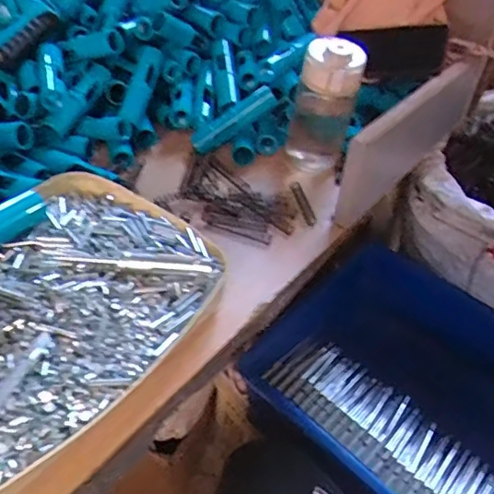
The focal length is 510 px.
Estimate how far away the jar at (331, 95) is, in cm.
60.4
